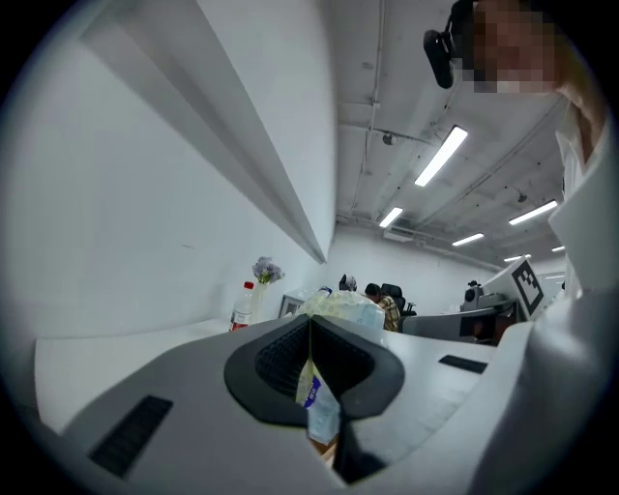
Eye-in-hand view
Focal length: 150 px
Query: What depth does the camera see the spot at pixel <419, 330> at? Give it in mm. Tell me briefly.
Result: 114 millimeters or so.
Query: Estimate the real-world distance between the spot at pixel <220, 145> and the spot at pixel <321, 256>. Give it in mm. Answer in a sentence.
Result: I get 3103 millimeters.
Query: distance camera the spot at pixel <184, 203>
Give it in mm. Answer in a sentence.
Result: The spot at pixel <184, 203> sits about 359 millimeters away.
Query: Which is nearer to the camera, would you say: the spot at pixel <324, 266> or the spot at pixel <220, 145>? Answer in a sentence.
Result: The nearer one is the spot at pixel <220, 145>.
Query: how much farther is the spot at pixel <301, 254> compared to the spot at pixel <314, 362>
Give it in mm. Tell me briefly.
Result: Around 1853 millimeters deeper.
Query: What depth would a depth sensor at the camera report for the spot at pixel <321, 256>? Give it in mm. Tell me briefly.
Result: Somewhere near 3392 millimeters.
